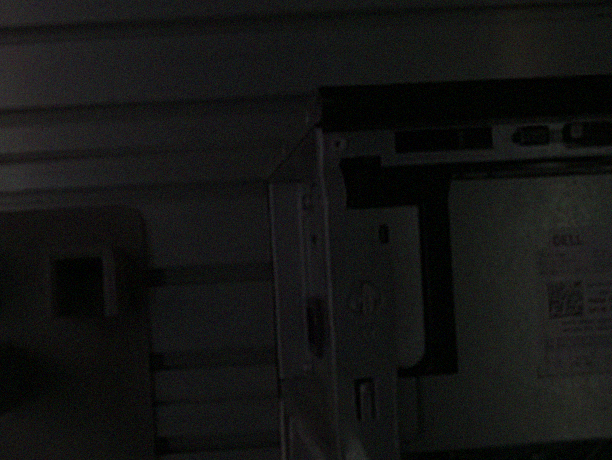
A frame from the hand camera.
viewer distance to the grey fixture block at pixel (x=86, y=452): 0.36 meters
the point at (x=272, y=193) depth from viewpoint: 0.38 meters
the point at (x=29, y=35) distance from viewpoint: 0.37 meters
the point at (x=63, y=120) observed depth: 0.37 meters
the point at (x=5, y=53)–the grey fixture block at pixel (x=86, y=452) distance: 0.19 meters
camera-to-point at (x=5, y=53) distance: 0.37 meters
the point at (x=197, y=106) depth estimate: 0.38 meters
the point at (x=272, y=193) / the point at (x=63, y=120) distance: 0.10 meters
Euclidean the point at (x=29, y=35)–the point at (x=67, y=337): 0.14 meters
